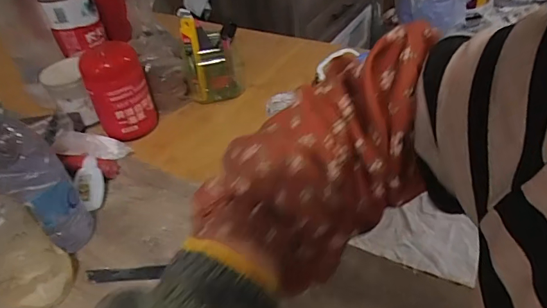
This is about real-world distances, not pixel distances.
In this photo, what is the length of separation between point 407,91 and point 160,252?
345mm

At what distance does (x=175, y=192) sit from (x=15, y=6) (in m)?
0.448

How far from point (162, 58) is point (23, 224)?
1.251 ft

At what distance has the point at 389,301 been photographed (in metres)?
0.417

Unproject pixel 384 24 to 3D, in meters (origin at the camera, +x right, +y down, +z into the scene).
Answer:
(0.540, -0.635, 2.120)

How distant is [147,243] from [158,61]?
1.054 ft

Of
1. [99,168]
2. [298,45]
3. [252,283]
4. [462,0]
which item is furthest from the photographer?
[462,0]

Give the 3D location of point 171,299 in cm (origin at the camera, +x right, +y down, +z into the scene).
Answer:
(-4.6, 6.6, 19.6)

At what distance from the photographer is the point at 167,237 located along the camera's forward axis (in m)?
0.500

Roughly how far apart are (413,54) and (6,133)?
37.7 centimetres

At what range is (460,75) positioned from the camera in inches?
9.57

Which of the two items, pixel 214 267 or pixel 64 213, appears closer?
pixel 214 267

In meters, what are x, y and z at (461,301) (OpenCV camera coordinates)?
(0.172, 0.134, 0.404)

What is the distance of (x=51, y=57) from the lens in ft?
2.555

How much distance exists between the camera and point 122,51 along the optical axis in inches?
24.72

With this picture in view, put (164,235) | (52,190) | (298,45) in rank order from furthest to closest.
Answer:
(298,45), (164,235), (52,190)

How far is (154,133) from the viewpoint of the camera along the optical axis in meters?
0.665

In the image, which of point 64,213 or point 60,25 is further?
point 60,25

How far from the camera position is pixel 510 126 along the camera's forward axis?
0.710 feet

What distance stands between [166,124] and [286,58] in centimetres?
28.8

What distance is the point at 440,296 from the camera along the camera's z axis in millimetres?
415

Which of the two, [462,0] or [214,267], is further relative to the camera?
[462,0]

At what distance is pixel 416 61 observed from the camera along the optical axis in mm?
249
